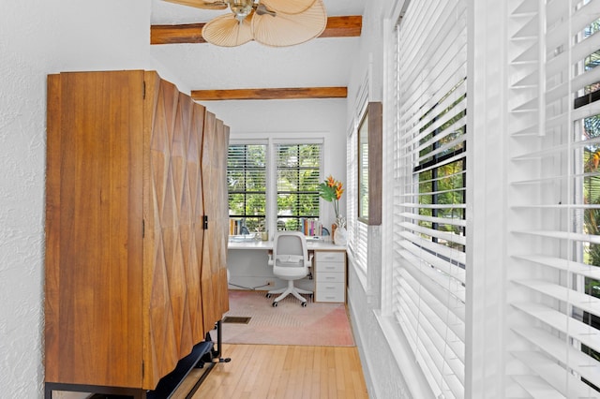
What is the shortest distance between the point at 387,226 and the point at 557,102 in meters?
1.21

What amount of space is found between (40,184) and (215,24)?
1.26 meters

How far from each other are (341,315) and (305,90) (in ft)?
9.74

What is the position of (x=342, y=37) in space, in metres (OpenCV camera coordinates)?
(0.42, -1.59, 3.50)

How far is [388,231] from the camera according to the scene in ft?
5.85

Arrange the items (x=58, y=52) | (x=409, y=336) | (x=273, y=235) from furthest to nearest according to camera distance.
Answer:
1. (x=273, y=235)
2. (x=58, y=52)
3. (x=409, y=336)

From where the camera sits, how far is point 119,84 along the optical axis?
1704 mm

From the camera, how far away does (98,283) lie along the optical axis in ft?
5.60

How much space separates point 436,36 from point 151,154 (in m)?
1.32

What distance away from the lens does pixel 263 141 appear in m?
5.29

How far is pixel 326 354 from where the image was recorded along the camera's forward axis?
3.04 metres

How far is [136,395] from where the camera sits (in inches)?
66.3

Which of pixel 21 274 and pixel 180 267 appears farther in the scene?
pixel 180 267

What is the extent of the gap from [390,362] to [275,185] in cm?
385

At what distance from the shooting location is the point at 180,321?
2.02m

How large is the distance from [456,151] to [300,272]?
3.42 metres

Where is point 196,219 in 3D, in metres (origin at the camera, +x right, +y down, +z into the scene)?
(-0.66, 0.13, 2.28)

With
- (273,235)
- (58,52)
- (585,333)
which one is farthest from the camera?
(273,235)

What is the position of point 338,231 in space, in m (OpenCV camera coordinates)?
(0.52, 0.44, 4.80)

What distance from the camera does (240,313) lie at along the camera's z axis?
4.13 m

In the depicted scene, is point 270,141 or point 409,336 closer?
point 409,336

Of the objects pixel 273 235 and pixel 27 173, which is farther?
pixel 273 235

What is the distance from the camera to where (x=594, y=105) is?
49 cm
